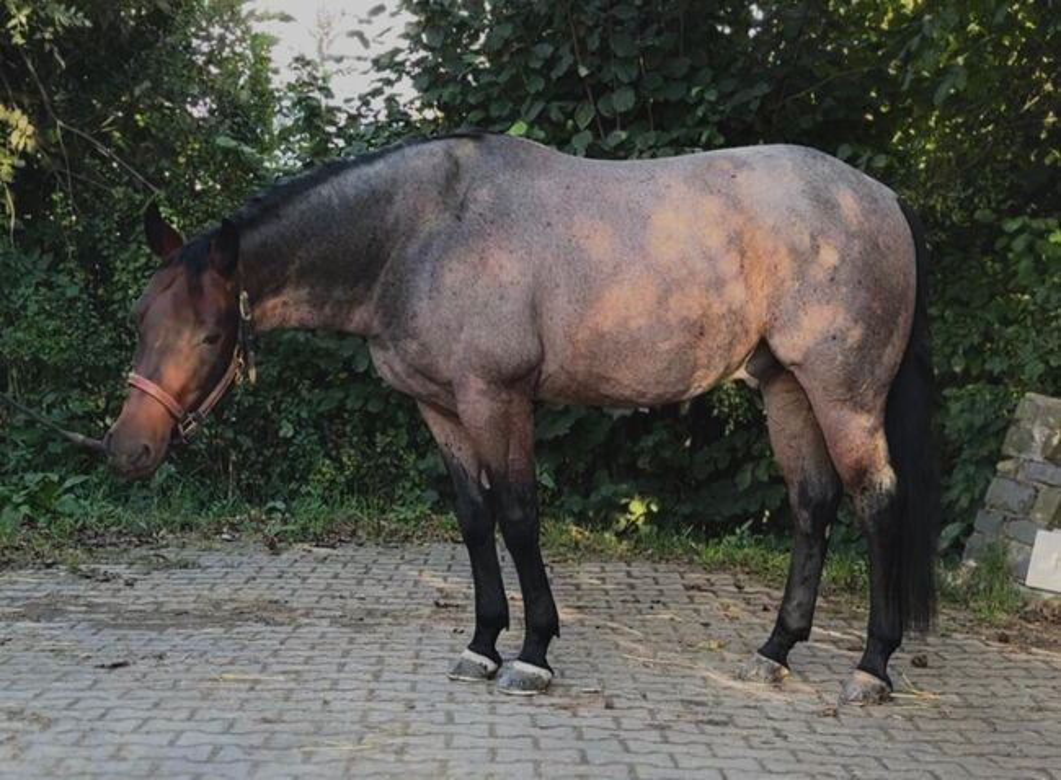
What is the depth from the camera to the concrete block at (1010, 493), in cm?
672.7
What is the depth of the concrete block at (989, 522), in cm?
681.6
